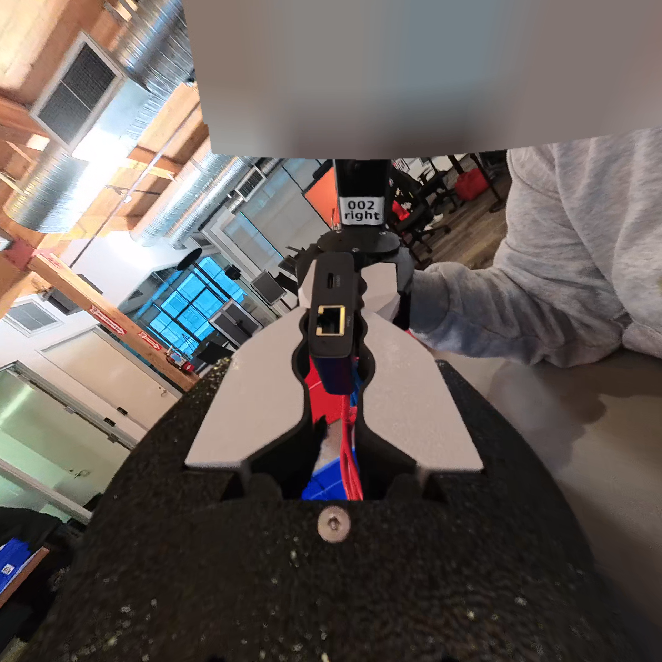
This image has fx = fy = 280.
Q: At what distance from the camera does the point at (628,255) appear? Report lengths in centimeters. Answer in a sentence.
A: The range from the camera to the point at (628,255) is 21.7 cm.
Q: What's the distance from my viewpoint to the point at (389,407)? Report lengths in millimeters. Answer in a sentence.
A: Looking through the camera, the point at (389,407) is about 77 mm away.
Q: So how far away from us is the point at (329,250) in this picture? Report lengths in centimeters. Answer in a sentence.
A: The camera sees the point at (329,250) at a depth of 23.5 cm.
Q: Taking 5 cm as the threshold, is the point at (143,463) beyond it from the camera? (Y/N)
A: Y
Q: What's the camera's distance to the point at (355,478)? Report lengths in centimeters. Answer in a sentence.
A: The depth of the point at (355,478) is 22.5 cm.
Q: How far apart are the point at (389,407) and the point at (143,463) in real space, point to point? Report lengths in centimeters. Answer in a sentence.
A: The distance of the point at (389,407) from the point at (143,463) is about 6.1 cm.
